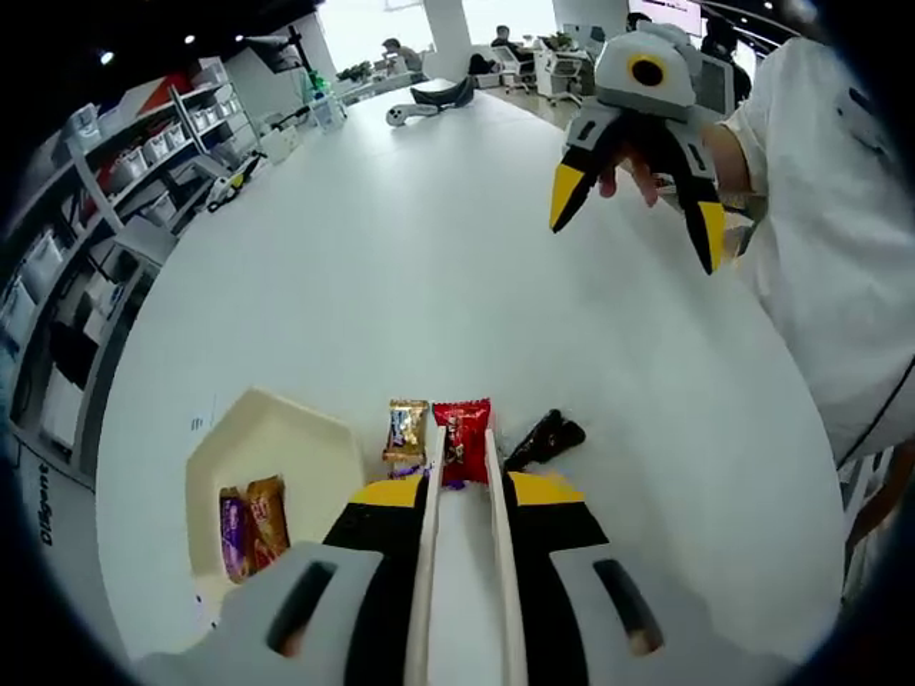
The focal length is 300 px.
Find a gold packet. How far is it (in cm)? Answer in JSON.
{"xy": [406, 429], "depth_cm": 18.5}
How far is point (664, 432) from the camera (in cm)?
15.7
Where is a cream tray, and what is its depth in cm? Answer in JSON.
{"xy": [292, 436], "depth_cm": 19.3}
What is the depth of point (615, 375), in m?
0.18
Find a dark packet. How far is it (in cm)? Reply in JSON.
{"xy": [543, 439], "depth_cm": 16.4}
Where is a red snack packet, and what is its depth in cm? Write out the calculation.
Pixel: (462, 440)
Endpoints: (461, 402), (469, 481)
Size in pixels = √((469 − 461)² + (481 − 402)²) = 79 px
Actual size ≈ 4.2 cm
Depth = focal length × actual size ÷ size in pixels = 300 × 4.2 ÷ 79 = 15.9 cm
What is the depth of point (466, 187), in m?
0.34
